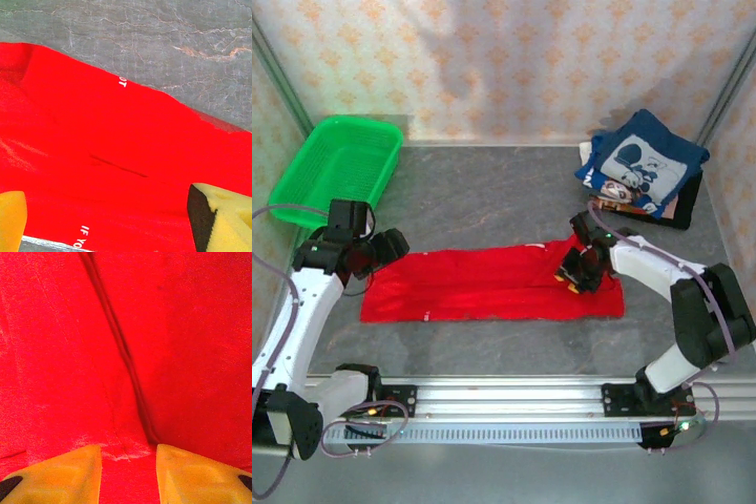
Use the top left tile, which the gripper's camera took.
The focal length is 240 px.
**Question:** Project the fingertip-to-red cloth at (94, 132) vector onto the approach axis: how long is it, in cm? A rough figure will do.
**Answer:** around 15 centimeters

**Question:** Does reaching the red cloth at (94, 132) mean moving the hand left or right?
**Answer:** left

